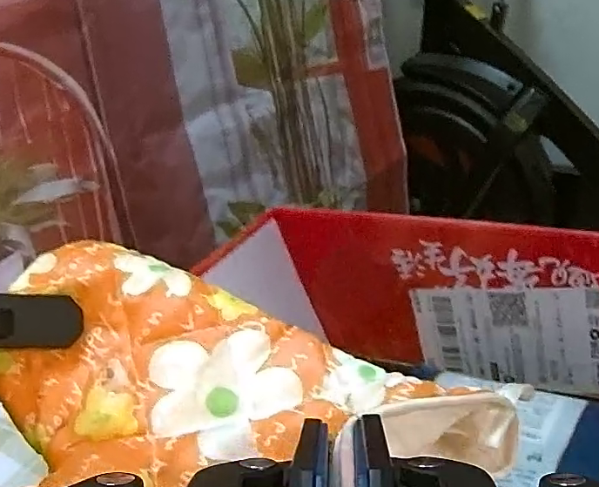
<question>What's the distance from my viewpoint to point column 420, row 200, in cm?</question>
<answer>That's 121.9 cm.</answer>
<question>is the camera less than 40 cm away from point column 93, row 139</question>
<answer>nope</answer>
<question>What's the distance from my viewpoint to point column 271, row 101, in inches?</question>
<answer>The depth is 35.1 in.</answer>
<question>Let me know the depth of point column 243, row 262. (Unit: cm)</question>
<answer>That's 42.5 cm.</answer>
